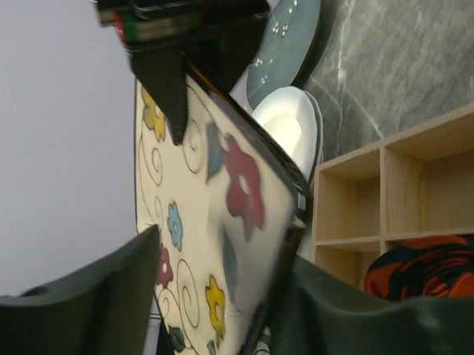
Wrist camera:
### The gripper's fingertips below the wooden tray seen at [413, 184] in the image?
Yes.

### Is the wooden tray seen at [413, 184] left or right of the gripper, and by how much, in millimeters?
158 millimetres to the right.

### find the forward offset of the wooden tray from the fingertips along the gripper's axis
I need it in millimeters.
Roughly 90 millimetres.

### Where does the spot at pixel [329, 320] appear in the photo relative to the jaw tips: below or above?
Below.

